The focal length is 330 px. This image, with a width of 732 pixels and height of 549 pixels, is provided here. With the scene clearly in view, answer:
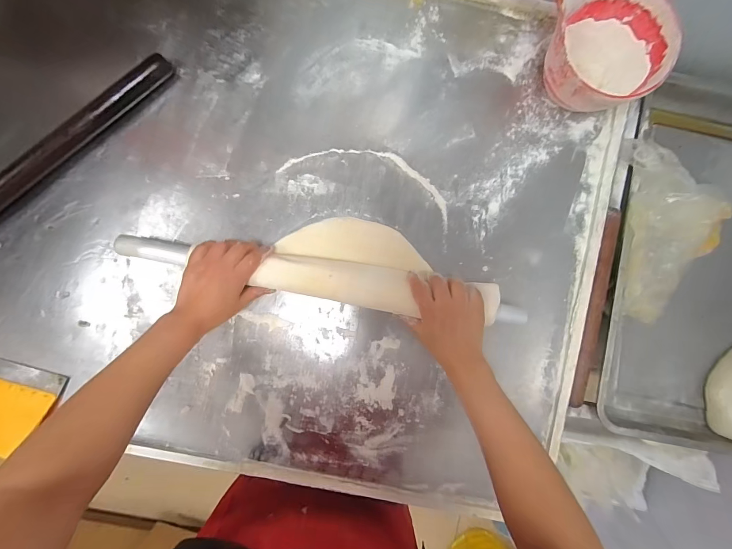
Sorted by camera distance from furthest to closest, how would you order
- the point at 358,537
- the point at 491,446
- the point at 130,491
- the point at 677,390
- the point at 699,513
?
the point at 130,491 → the point at 699,513 → the point at 677,390 → the point at 358,537 → the point at 491,446

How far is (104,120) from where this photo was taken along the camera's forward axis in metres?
0.479

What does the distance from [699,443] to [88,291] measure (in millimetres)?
949

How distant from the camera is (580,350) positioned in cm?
51.5

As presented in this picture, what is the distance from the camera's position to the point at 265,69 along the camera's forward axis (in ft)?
1.648

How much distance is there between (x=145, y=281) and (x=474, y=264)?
50.0 centimetres

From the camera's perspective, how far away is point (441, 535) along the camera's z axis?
125.3 centimetres

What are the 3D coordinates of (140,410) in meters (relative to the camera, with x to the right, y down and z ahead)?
(-0.243, 0.147, 0.360)

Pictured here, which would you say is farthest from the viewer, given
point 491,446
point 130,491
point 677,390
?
point 130,491

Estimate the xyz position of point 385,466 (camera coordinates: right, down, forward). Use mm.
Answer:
(30, 295, 513)

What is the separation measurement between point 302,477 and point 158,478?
104.8 cm

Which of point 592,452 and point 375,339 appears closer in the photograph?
point 375,339

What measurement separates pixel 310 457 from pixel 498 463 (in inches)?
11.03

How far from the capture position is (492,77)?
506 millimetres

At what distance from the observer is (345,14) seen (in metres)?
0.499

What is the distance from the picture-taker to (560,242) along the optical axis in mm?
518

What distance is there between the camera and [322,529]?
0.457 metres

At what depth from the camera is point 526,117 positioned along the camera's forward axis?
1.675 ft

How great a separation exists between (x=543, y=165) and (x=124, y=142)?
0.635 metres

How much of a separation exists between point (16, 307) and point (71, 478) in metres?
0.362

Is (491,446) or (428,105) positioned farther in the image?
(428,105)

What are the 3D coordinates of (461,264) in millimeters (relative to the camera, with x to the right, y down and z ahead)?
(147, -15, 512)

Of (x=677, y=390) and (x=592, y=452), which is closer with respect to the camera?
(x=677, y=390)
